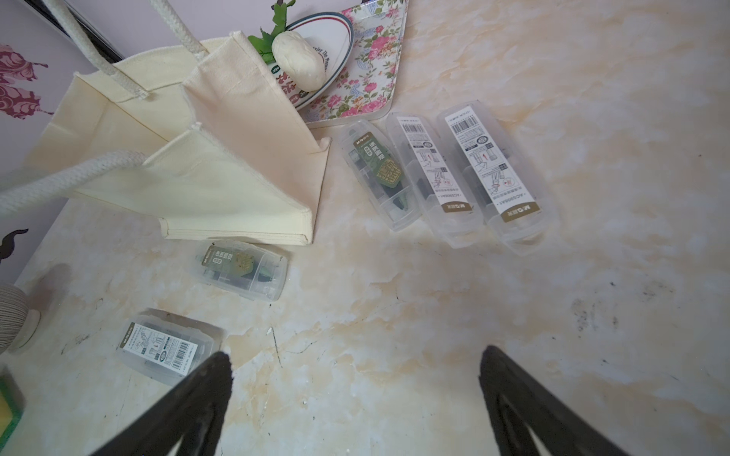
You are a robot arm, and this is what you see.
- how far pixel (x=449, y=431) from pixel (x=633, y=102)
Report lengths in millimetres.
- I'd say 274 mm.
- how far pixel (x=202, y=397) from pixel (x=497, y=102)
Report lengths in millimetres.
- I'd say 299 mm.
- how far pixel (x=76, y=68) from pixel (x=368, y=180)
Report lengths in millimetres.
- I'd say 774 mm.
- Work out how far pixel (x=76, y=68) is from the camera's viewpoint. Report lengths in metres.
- Pixel (x=76, y=68) sits about 0.575 m away.
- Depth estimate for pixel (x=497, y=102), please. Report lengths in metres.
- 0.251 m.
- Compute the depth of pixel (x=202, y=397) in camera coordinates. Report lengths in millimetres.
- 79 mm, roughly.
